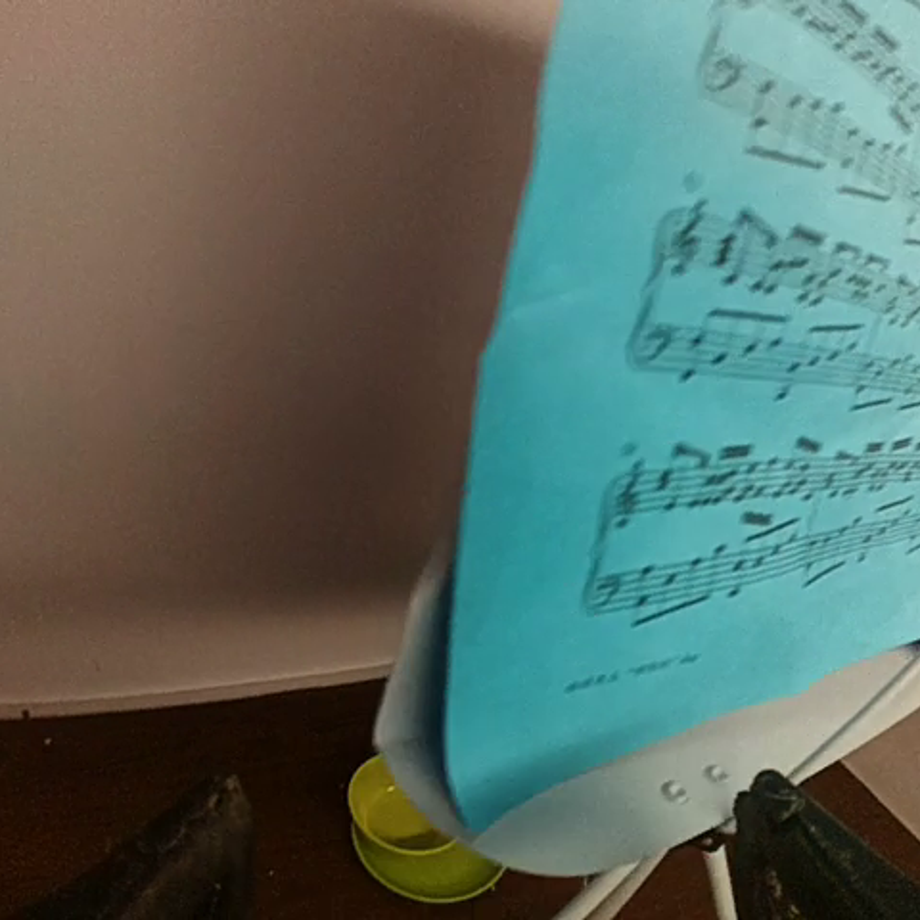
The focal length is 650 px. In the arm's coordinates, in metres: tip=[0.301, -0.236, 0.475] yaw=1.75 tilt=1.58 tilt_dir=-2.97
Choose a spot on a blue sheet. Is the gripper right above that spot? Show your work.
Blue sheet: at (754, 368)
Going straight down, the gripper lands at: (478, 855)
Offset right in the picture: about 0.031 m
Offset up in the picture: about 0.040 m
Picture right, in the arm's axes = (cos(yaw), sin(yaw)) = (cos(1.75), sin(1.75)) = (-0.178, 0.984)
Picture up, in the arm's axes = (-sin(yaw), cos(yaw)) = (-0.984, -0.178)
Move = offset right * picture right + offset up * picture up = 0.031 * (-0.178, 0.984) + 0.040 * (-0.984, -0.178) = (-0.045, 0.023) m
Target = tip + move = (0.301, -0.236) + (-0.045, 0.023) = (0.256, -0.213) m
Distance to move = sqrt((-0.045)^2 + 0.023^2) = 0.051 m
Lined up (within 0.02 m)? 0.051 >= 0.02, so no
